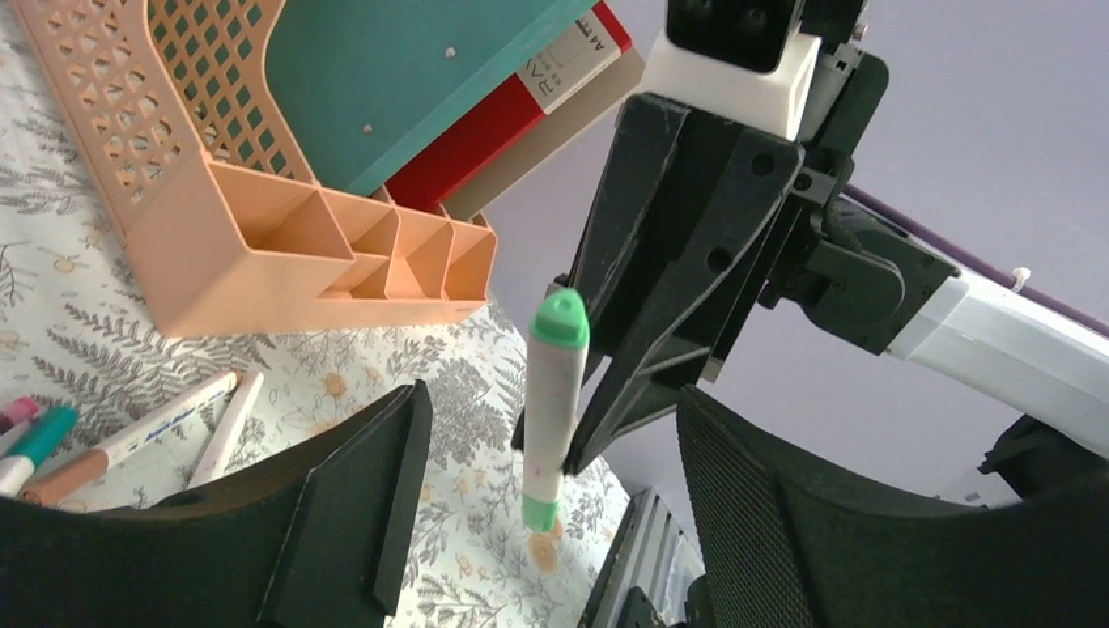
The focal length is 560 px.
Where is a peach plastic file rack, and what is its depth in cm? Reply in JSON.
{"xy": [267, 254], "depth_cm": 31.0}
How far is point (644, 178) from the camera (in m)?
0.189
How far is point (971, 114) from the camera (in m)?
0.596
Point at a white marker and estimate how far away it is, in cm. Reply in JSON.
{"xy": [560, 323], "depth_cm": 11.3}
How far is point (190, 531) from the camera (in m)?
0.054
